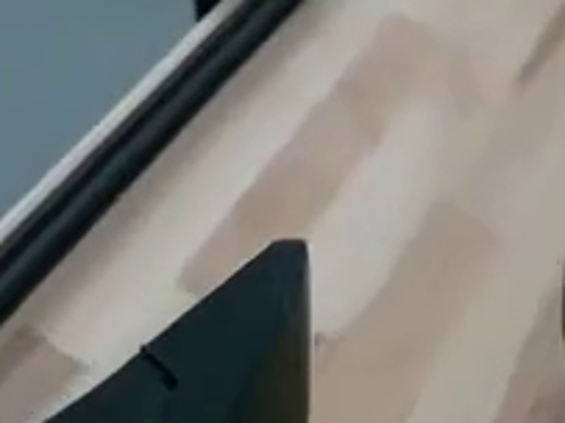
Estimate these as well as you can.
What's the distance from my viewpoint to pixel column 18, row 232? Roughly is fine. approximately 447 mm
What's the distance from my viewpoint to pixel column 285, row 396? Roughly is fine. approximately 88 mm
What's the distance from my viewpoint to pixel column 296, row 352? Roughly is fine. approximately 93 mm
